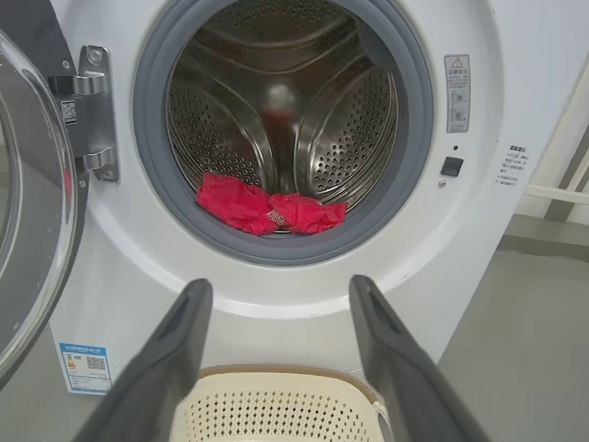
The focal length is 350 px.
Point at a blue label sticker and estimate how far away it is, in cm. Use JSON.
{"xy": [86, 366], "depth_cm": 53.5}
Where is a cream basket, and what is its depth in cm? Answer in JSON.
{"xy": [267, 424], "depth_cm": 56.8}
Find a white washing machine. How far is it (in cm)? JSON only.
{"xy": [360, 89], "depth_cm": 68.2}
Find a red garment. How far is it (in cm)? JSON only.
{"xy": [254, 210], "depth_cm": 52.1}
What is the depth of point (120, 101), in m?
0.37
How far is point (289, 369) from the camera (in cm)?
53.7
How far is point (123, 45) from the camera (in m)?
0.34
